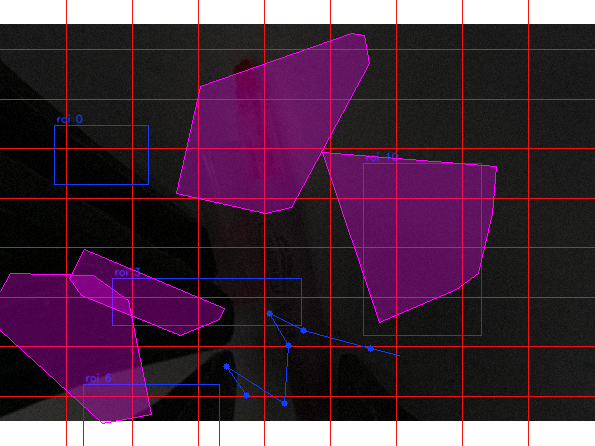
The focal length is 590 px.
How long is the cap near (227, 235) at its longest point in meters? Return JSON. {"answer_m": 0.040}
